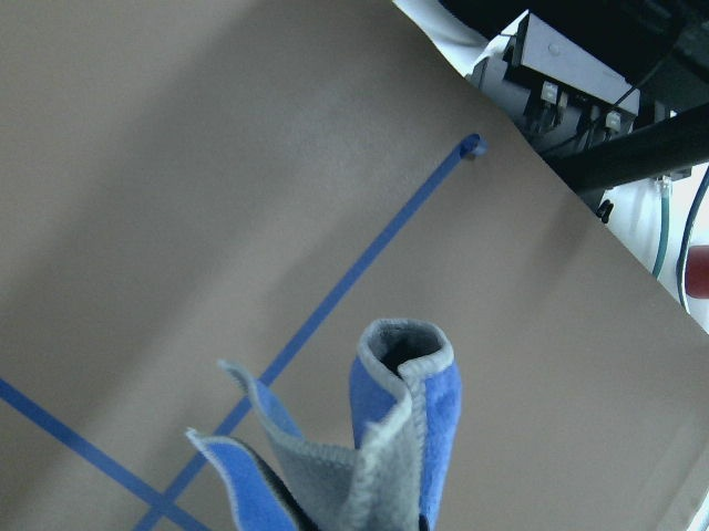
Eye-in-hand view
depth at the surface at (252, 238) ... 37.9 cm.
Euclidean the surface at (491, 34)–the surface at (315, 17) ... 22.2 cm.
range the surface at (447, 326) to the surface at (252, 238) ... 17.1 cm.
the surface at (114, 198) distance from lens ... 35.5 cm.
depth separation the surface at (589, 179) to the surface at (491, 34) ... 8.1 cm.
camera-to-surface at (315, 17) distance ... 39.5 cm.
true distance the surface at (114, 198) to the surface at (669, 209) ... 59.2 cm.
